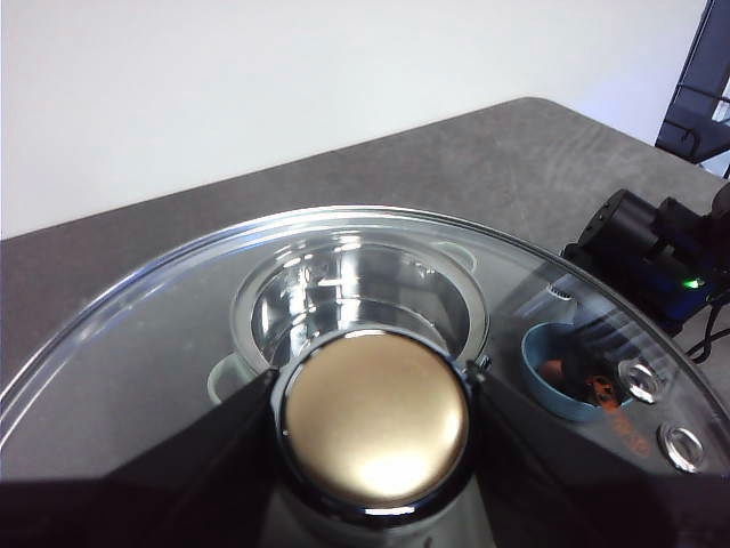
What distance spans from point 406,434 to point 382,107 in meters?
0.987

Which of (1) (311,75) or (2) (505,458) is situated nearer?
(2) (505,458)

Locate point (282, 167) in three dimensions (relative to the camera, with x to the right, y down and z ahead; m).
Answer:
(-0.168, -0.198, 0.956)

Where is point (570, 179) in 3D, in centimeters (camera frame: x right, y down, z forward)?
(35.1, -16.9, 92.5)

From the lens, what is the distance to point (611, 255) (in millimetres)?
448

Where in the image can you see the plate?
(543, 365)

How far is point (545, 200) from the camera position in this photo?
2.856 feet

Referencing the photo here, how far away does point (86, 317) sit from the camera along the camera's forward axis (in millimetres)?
178

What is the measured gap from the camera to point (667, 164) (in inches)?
38.13

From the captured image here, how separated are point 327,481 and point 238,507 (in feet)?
0.071

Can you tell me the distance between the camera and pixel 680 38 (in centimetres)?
146.5

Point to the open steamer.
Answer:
(359, 304)

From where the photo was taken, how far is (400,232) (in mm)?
211

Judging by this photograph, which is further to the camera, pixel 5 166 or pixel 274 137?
pixel 274 137

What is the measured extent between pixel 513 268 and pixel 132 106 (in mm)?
730

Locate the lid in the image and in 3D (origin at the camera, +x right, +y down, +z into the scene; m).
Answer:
(172, 343), at (-0.071, 0.024, 0.183)

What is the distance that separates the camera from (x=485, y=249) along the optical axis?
0.706 feet

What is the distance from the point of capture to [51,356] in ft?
0.557

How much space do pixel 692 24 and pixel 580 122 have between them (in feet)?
2.274

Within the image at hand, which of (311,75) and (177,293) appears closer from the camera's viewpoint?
(177,293)
